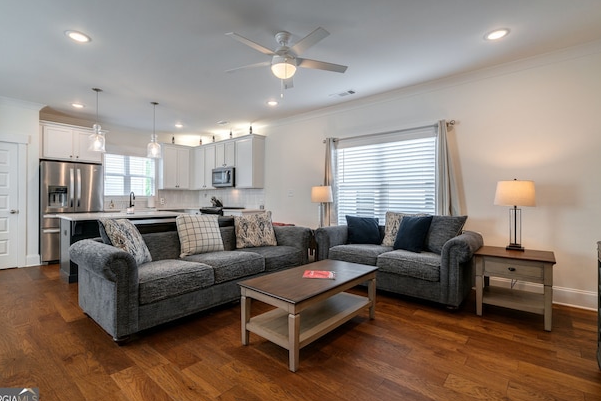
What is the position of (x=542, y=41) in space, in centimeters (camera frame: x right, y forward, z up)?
(236, 287, 156)

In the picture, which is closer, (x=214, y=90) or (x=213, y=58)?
(x=213, y=58)

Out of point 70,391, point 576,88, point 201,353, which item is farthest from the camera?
point 576,88

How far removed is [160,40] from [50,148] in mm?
3661

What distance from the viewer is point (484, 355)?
2145 mm

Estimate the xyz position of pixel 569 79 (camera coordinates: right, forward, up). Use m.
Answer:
(2.80, 3.07, 1.26)

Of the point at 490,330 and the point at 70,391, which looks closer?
the point at 70,391

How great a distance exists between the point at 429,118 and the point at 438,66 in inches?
29.1

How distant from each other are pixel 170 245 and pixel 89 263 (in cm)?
87

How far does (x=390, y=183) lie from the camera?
14.3ft

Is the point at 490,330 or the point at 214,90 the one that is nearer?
the point at 490,330

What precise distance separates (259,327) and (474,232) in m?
2.66

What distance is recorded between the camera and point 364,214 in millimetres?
4639

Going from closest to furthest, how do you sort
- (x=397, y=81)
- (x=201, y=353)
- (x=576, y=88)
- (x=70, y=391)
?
(x=70, y=391)
(x=201, y=353)
(x=576, y=88)
(x=397, y=81)

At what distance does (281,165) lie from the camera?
5.69 m

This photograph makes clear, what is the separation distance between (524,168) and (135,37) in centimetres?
429

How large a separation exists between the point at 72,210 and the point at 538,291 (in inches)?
267

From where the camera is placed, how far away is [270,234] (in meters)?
3.87

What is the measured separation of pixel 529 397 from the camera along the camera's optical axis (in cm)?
171

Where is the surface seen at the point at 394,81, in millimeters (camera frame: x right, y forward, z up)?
(1236, 3838, 1573)

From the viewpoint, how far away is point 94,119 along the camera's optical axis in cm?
568

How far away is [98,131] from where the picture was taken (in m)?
3.78

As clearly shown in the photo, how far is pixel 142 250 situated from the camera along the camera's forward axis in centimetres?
275
